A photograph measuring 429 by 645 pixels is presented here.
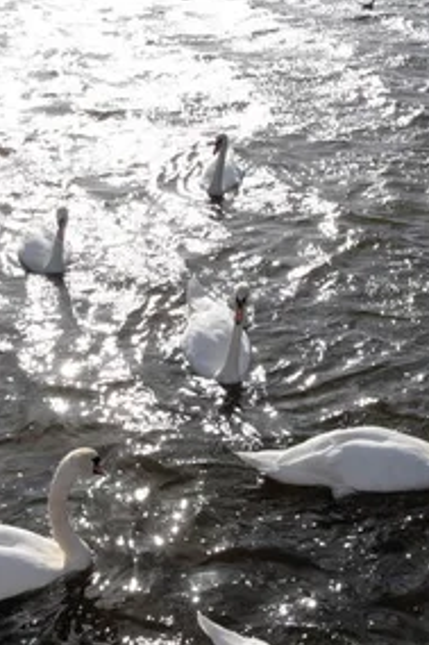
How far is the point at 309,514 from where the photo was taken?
8697 millimetres

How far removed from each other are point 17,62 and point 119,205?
10454 mm

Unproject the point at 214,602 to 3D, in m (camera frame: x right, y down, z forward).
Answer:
(0.00, 1.75, 7.71)

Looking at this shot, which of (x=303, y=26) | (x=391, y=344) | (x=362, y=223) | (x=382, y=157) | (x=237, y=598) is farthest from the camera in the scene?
(x=303, y=26)

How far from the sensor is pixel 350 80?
76.9 feet

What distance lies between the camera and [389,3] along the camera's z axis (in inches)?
1364

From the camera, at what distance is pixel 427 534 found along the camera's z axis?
27.8 ft

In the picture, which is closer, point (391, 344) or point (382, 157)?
point (391, 344)

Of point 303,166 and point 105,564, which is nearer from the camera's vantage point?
point 105,564

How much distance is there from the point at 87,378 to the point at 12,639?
3673 millimetres

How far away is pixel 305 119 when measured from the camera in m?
20.2

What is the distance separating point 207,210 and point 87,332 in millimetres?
4211

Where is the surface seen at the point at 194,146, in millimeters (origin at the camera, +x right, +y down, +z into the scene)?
(-298, -2597, 18377)

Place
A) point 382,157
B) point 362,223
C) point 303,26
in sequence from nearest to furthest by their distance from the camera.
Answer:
1. point 362,223
2. point 382,157
3. point 303,26

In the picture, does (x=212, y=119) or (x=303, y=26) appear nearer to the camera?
(x=212, y=119)

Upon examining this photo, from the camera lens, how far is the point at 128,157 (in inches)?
701

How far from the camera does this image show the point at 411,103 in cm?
2122

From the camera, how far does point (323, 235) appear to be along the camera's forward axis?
14.4 metres

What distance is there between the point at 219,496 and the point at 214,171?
25.5 ft

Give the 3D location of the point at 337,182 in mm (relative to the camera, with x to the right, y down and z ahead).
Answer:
(1636, -1861, 16507)

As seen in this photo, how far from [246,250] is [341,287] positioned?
1.58 meters

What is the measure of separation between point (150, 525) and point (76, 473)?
0.76 meters

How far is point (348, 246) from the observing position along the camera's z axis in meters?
14.0
